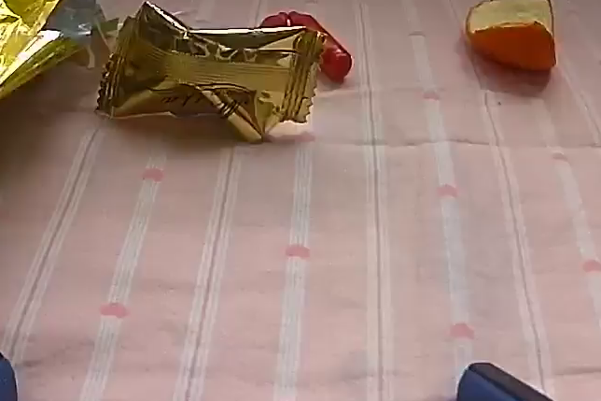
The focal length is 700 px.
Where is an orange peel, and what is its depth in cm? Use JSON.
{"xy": [515, 35], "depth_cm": 24.3}
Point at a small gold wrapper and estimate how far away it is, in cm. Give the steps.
Position in the image: (203, 72)
Edges: (108, 58), (315, 90)
Size in the image = sqrt((315 - 108)^2 + (90 - 58)^2) = 209 px
Physical size ≈ 6.6 cm
Distance from the camera = focal length * physical size / size in the image = 700 * 6.6 / 209 = 22.1 cm
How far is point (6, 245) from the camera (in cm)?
18.1
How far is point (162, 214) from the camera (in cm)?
19.3
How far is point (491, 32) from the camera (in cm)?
25.0
